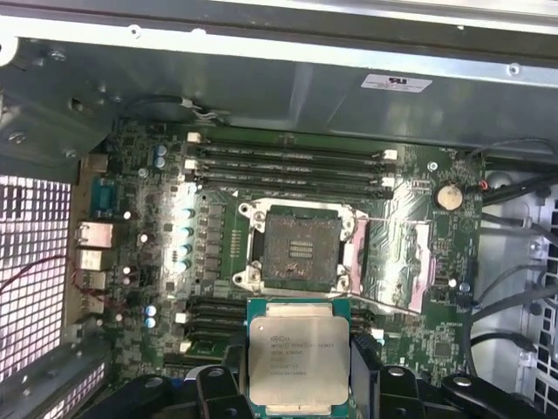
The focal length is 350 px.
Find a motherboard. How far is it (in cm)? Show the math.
Pixel: (223, 216)
Endpoints: (83, 248), (474, 273)
Apparent span = √((474 - 83)² + (273 - 248)²) = 392 px
Actual span ≈ 30.0 cm
Distance = focal length × actual span / apparent span = 350 × 30.0 / 392 = 26.8 cm
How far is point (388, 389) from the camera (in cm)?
10.0
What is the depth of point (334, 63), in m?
0.12
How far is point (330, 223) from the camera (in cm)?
27.2
